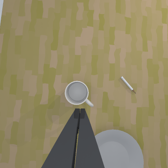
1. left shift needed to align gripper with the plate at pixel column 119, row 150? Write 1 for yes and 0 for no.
0
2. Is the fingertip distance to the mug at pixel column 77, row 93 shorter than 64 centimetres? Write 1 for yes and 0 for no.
1
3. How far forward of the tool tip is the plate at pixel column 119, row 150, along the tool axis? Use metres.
0.143
